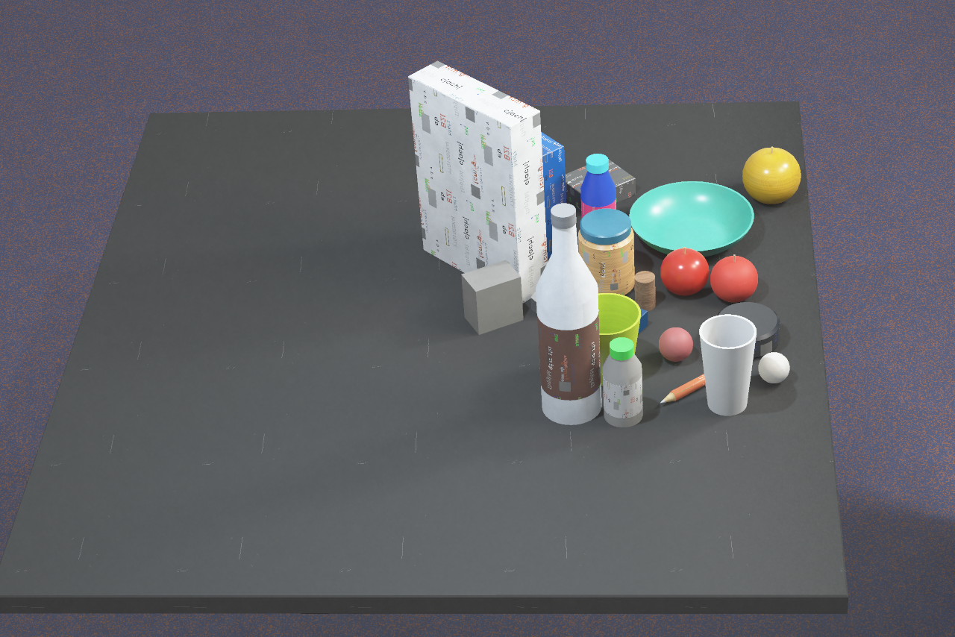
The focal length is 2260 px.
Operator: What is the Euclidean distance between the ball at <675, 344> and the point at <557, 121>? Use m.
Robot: The 3D distance between the ball at <675, 344> and the point at <557, 121> comes to 0.63 metres.
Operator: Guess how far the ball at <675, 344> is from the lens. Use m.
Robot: The distance between the camera and the ball at <675, 344> comes out to 2.91 metres.
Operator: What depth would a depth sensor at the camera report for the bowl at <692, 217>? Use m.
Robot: The camera sees the bowl at <692, 217> at a depth of 3.20 metres.
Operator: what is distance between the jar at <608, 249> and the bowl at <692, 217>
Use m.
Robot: The jar at <608, 249> and the bowl at <692, 217> sit about 0.24 metres from each other.
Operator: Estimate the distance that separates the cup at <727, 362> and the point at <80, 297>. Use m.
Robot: Measured in 3D, the distance from the cup at <727, 362> to the point at <80, 297> is 2.18 metres.
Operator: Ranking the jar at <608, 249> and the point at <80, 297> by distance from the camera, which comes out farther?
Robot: For the jar at <608, 249> versus the point at <80, 297>, the deeper object is the point at <80, 297>.
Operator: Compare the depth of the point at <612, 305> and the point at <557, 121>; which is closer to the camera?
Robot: Between the point at <557, 121> and the point at <612, 305>, the nearer to the camera turns out to be the point at <612, 305>.
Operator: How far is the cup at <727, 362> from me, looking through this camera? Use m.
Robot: The camera sees the cup at <727, 362> at a depth of 2.79 metres.
